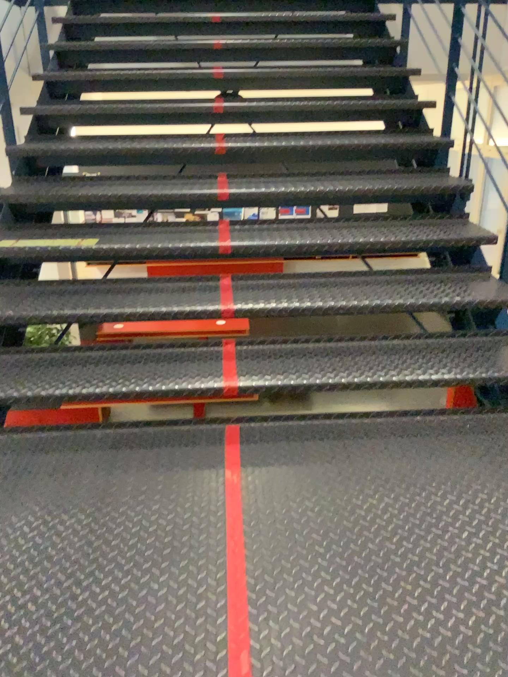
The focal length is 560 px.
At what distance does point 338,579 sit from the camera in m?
1.31

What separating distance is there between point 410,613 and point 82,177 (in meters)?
2.37

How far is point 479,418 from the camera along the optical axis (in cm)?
197

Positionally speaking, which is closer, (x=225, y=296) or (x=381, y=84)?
(x=225, y=296)

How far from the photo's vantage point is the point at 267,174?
278 cm

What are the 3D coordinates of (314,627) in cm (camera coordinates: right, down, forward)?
(13, 63, 119)

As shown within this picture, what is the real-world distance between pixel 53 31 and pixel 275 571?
136 inches

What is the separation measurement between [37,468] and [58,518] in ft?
0.89

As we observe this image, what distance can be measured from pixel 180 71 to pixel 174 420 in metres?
2.21

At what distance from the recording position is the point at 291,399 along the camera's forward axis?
195 centimetres

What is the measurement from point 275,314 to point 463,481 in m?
0.91

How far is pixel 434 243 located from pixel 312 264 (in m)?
0.54

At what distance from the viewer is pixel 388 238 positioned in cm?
238

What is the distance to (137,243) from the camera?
2400mm

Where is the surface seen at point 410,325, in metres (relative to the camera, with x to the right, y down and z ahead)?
(0.63, -0.02, 2.27)

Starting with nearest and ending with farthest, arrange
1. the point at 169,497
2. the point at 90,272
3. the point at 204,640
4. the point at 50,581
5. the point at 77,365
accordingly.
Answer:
the point at 204,640
the point at 50,581
the point at 169,497
the point at 77,365
the point at 90,272

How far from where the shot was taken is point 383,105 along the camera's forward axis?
3.01 metres

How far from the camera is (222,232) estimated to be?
2.37 metres

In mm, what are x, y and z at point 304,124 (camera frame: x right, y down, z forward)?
(271, -1090, 2969)

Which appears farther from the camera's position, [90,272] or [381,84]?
[381,84]

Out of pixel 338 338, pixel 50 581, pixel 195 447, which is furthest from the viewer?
pixel 338 338

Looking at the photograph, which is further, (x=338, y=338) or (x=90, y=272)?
(x=90, y=272)

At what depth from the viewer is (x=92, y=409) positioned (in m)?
1.94
